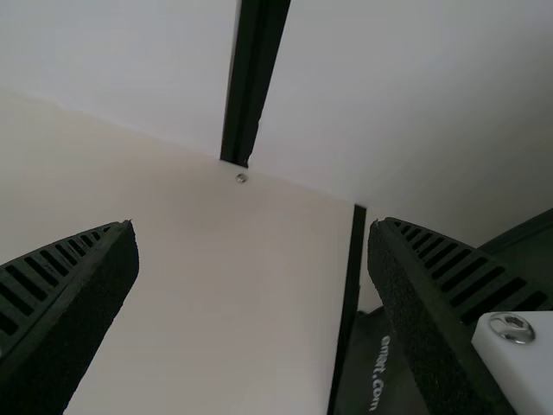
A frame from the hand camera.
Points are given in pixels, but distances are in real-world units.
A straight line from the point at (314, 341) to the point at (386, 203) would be 20.5 centimetres long.
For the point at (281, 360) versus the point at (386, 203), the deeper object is the point at (386, 203).
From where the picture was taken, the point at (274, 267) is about 39.9 centimetres away.
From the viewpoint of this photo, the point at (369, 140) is 37.3 centimetres away.
